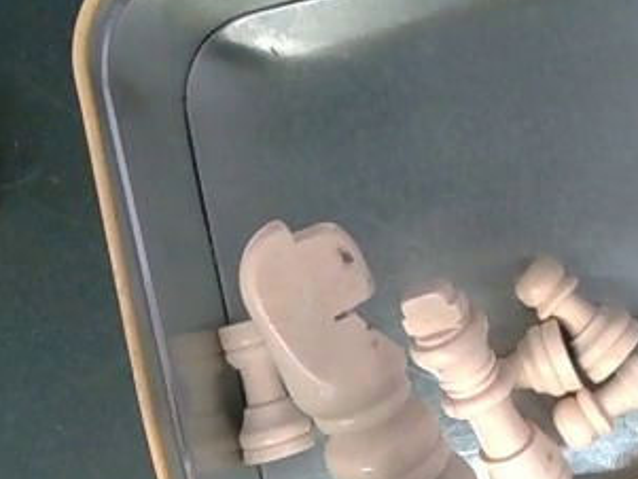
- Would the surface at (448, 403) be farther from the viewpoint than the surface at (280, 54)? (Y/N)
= N
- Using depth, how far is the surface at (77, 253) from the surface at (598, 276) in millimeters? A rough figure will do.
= 126
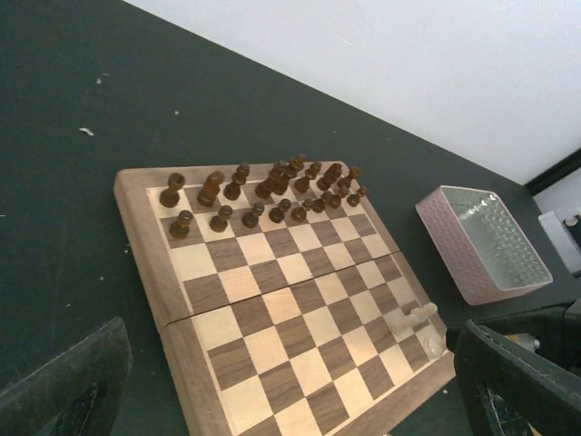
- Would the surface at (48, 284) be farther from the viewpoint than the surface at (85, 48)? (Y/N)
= N
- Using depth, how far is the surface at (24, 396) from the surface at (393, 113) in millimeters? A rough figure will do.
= 736
